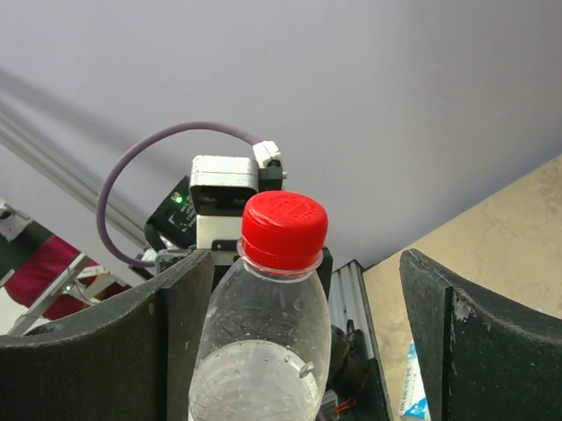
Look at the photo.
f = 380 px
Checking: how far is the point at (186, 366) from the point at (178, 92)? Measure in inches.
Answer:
I get 25.0 inches.
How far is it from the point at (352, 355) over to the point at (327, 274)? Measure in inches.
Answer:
~19.3 inches
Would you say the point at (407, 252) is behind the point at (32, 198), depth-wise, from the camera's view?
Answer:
no
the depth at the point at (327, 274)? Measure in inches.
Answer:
Somewhere near 9.8 inches.
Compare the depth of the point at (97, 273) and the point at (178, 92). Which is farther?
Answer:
Farther: the point at (97, 273)
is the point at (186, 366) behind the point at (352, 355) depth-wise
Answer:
no
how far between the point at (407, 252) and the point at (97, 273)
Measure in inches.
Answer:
~47.3 inches
